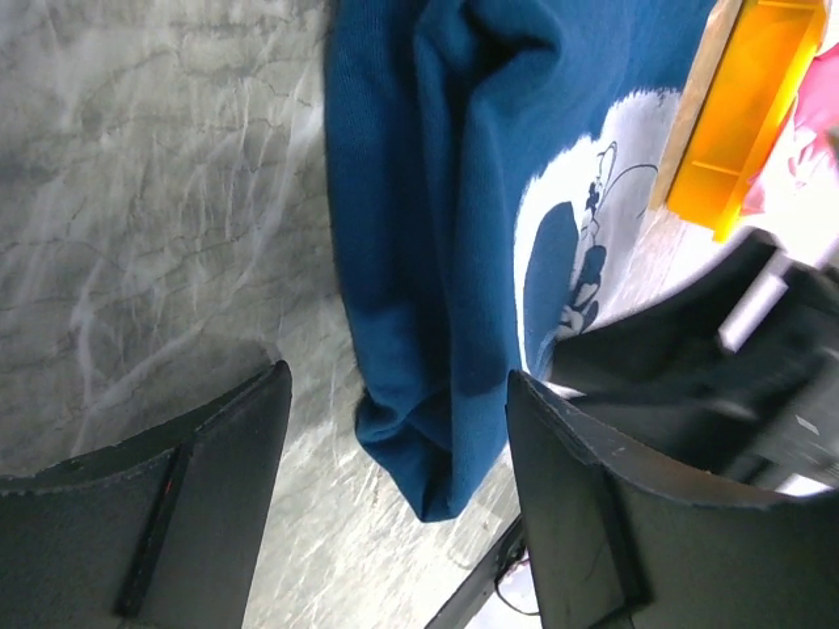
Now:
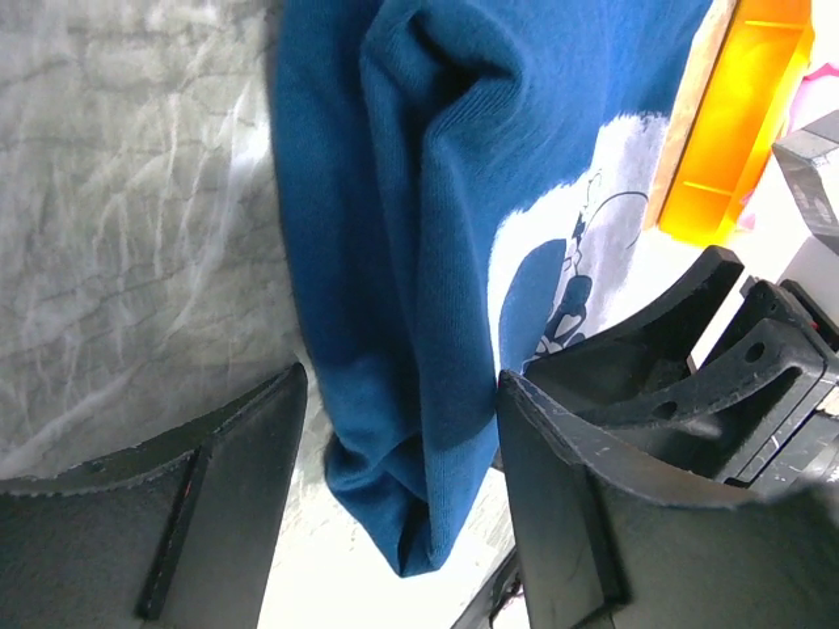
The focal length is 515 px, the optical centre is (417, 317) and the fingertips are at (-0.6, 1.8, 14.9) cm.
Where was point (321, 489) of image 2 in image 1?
[352, 441]
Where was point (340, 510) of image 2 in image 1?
[368, 460]
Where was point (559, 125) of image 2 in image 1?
[577, 95]
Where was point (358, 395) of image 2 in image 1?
[389, 352]
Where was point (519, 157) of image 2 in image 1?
[537, 123]
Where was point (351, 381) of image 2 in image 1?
[384, 340]
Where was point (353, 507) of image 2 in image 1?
[380, 457]
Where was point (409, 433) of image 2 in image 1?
[436, 388]
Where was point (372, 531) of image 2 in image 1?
[398, 478]
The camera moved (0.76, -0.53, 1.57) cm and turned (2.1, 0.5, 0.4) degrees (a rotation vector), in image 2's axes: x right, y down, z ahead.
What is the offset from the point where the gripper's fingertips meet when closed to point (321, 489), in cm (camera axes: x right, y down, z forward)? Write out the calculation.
In image 1: (352, 441)
Lens distortion: small
Without the rotation = (352, 441) rotated by (-2.1, -0.5, -0.4) degrees = (348, 462)
Parallax in x = 348 − 321 = 27 px
Pixels from centre = 348 − 417 = -69 px
Depth = (focal length × move right − pixels from centre × move ahead) / parallax = (515 × 0.76 − (-69) × 1.57) / 27 = (391.4 − (-108.33)) / 27 = 499.73 / 27 = 18.5 cm
Right of the camera = (x − centre x) × depth / focal length = (321 − 417) × 18.5 / 515 = -3.4 cm
Down from the camera = (y − centre y) × depth / focal length = (489 − 317) × 18.5 / 515 = 6.2 cm
From the fingertips = (right, down, depth) − fingertips = (-3.4, 6.2, 18.5) − (-0.6, 1.8, 14.9) = (-2.8, 4.4, 3.6) cm
Is that point where the fingertips would close? no
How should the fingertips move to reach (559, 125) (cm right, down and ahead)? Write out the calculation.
In image 1: (577, 95)
Lens distortion: too large to triangulate
Estimated depth ≈ 13.8 cm
Right of the camera = (x − centre x) × depth / focal length = (559 − 417) × 13.8 / 515 = 3.8 cm
Down from the camera = (y − centre y) × depth / focal length = (125 − 317) × 13.8 / 515 = -5.1 cm
From the fingertips = (right, down, depth) − fingertips = (3.8, -5.1, 13.8) − (-0.6, 1.8, 14.9) = (4.4, -6.9, -1.1) cm
Is that point where the fingertips would close? no
